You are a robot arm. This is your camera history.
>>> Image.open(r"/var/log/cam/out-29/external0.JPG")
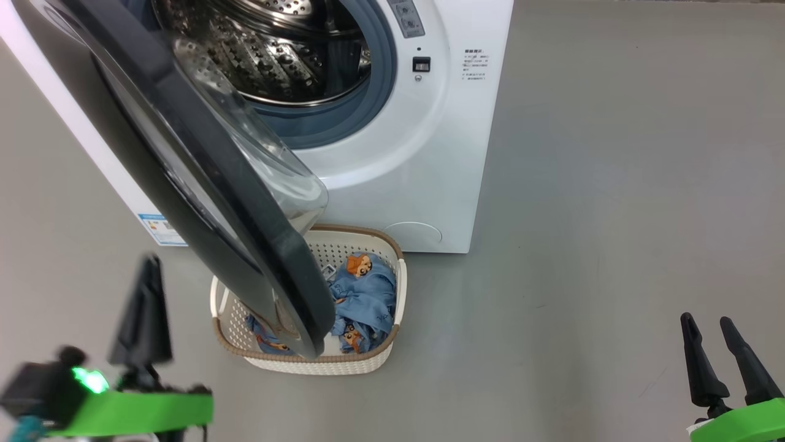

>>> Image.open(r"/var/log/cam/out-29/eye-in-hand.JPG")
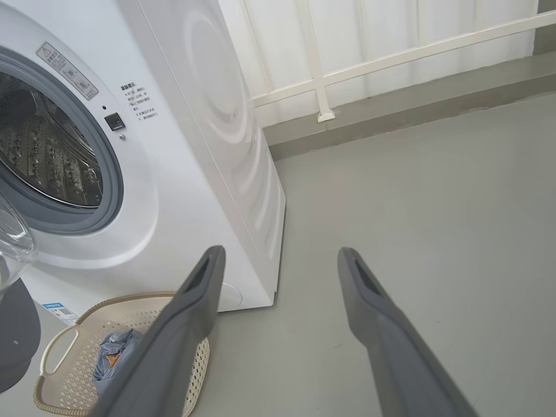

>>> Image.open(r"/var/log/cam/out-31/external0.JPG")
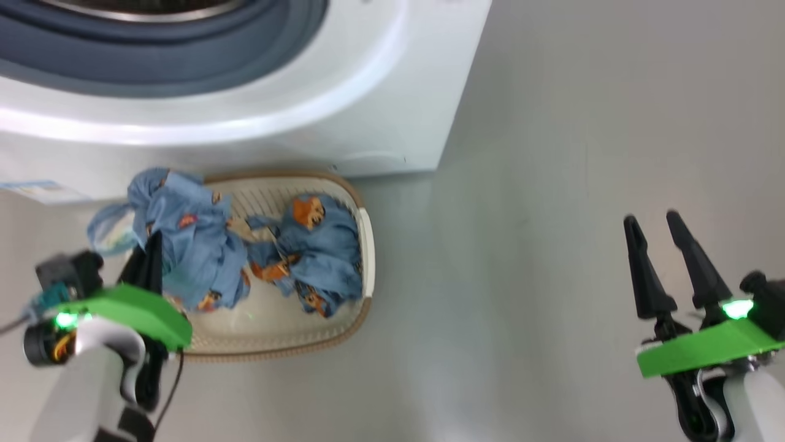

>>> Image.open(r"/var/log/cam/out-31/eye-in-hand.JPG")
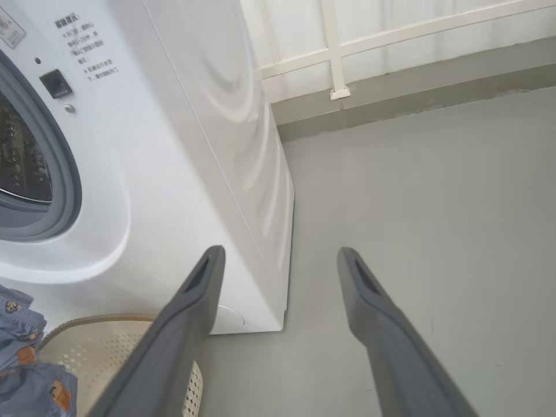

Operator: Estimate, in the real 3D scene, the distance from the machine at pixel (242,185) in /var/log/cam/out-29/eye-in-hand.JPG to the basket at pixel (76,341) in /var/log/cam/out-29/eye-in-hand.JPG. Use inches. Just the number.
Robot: 17.9
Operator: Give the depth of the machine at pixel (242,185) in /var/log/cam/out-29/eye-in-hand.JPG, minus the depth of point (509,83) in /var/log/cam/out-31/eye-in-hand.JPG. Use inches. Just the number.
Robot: -11.2
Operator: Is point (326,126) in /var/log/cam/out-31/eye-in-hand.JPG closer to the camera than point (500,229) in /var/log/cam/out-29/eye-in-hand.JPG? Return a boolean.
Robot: false
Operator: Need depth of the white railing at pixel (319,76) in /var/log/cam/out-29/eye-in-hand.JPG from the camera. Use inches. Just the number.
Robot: 42.3
